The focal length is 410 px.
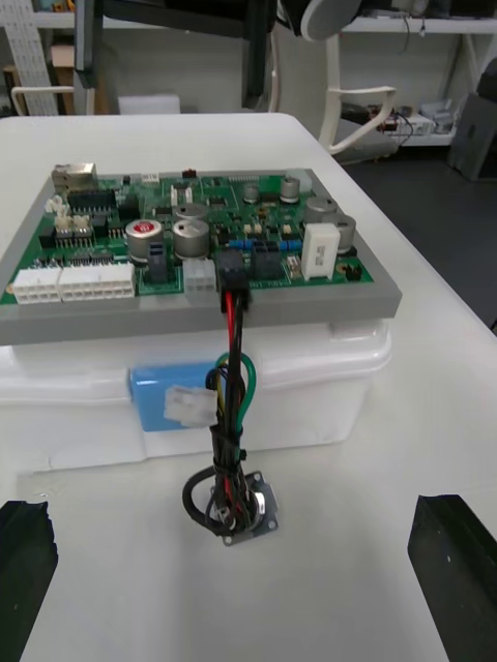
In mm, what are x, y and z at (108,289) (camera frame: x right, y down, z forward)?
(-59, -17, 176)

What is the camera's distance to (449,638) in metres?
0.09

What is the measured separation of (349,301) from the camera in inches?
7.31

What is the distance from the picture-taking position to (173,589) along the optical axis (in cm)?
22.8

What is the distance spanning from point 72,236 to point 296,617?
23.8 cm

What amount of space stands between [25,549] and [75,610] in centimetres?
17.0

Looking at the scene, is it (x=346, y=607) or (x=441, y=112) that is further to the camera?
(x=441, y=112)

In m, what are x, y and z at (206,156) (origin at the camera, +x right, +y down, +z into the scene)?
(-0.074, -0.335, 0.785)

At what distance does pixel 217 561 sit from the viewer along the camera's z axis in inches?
9.46

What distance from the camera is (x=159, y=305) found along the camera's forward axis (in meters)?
0.18

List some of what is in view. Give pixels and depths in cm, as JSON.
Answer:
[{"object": "harness", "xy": [233, 414], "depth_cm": 16.8}]

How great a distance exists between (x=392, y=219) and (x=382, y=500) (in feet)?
8.10

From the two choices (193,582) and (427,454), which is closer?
(193,582)

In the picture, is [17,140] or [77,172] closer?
[77,172]

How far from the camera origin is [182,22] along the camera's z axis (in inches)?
10.47

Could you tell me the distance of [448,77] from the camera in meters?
3.15

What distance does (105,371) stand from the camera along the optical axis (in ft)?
0.69

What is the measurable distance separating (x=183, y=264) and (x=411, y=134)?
3.57 meters
